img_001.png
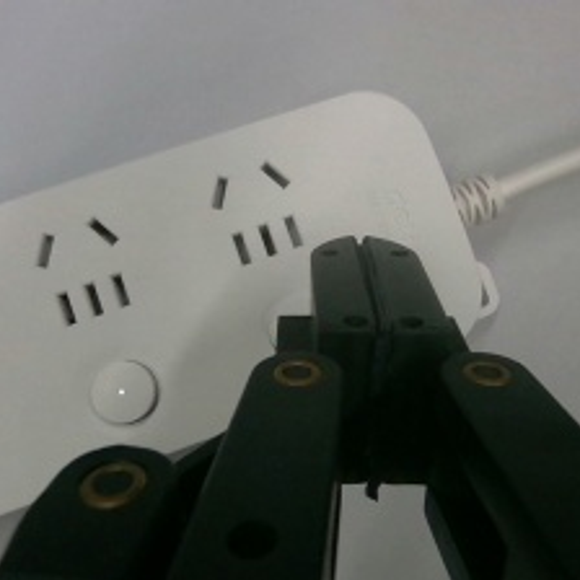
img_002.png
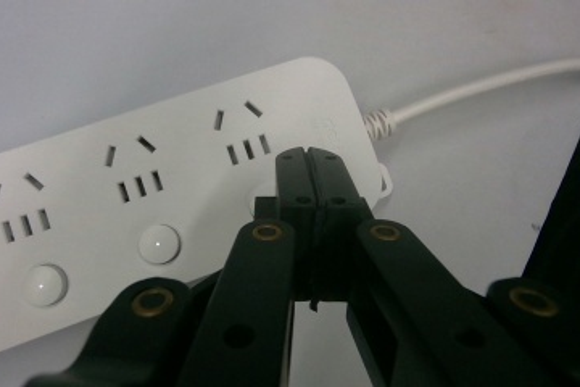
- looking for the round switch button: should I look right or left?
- Left
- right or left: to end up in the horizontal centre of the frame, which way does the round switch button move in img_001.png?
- Right
